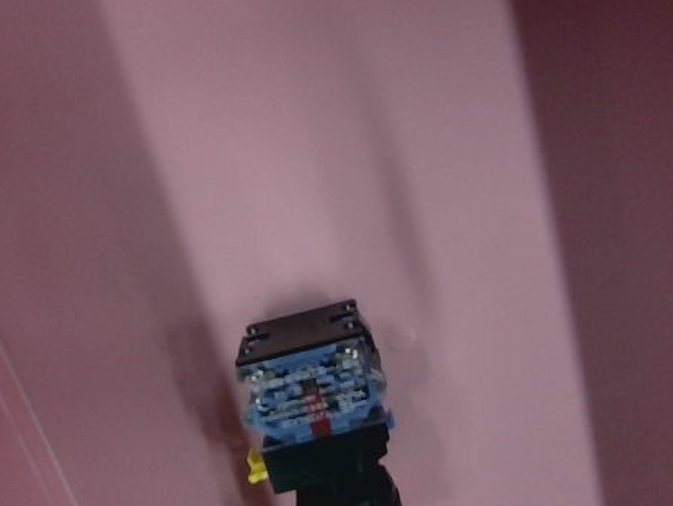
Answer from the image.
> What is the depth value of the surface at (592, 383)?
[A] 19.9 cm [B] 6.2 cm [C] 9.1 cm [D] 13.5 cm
[A]
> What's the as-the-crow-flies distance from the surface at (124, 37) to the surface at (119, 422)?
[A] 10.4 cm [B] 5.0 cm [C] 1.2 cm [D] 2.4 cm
[A]
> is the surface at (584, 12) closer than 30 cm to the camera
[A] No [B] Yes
[B]
